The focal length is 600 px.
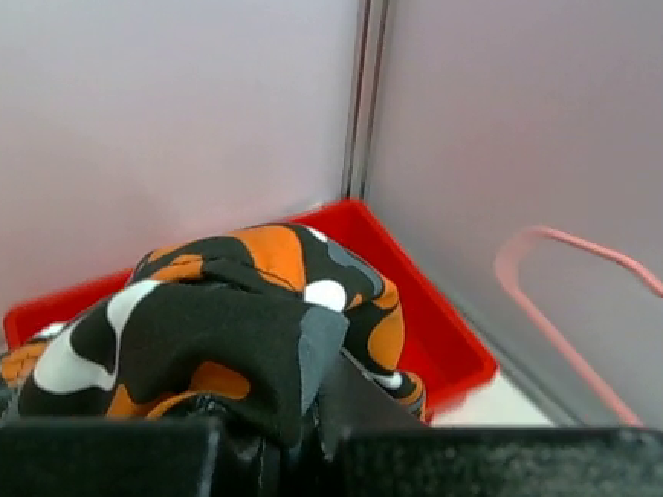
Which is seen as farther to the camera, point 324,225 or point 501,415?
point 324,225

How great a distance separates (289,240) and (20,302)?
622 mm

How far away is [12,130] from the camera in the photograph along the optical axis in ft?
1.699

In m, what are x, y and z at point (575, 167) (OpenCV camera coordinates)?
(0.234, -0.079, 0.584)

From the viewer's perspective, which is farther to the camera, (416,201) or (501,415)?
(416,201)

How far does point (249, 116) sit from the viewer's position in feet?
2.262

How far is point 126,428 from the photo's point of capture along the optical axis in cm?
3.4

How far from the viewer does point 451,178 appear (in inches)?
28.75

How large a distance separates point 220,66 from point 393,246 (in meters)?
0.287

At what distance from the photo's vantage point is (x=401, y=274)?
71.2 centimetres

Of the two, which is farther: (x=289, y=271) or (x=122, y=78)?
(x=122, y=78)

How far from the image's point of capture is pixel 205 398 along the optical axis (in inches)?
3.40

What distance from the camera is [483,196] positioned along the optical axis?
69.9 centimetres

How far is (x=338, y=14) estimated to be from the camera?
68.0 centimetres

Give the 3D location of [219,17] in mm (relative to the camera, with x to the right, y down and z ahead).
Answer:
(-113, -230, 581)

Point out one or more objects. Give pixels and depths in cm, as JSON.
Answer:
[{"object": "shorts", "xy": [211, 320], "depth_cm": 9.3}, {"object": "red tray", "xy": [456, 343], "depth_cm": 64.7}]

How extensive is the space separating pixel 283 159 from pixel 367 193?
0.170 m
